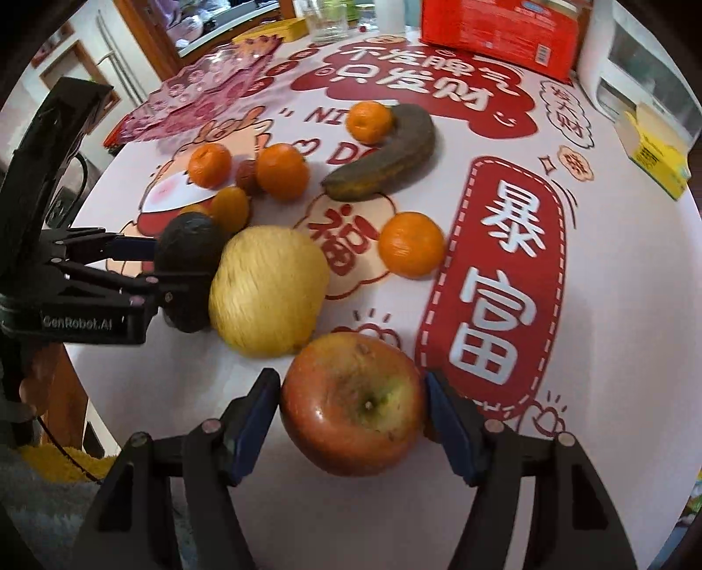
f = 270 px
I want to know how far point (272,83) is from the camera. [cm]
Approximately 28.6 cm.
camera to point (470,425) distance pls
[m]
Roughly 0.073 m from the viewpoint.
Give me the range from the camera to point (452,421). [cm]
Maybe 8.0 cm.
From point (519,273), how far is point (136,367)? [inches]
approx 12.4 in
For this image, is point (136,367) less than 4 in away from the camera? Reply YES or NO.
NO
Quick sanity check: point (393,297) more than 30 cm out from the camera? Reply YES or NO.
NO
